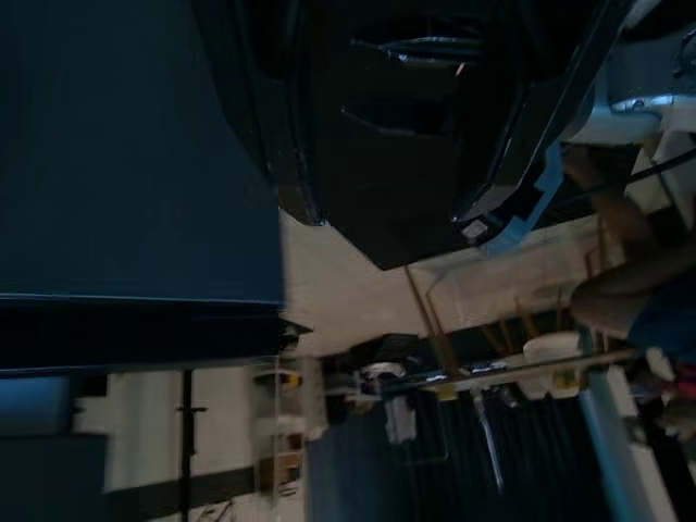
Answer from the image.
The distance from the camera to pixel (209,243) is 27 centimeters.
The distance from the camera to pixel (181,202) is 27 centimeters.
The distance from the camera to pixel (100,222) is 25 centimeters.
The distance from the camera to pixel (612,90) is 25 centimeters.
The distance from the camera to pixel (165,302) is 25 centimeters.
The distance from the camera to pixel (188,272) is 26 centimeters.
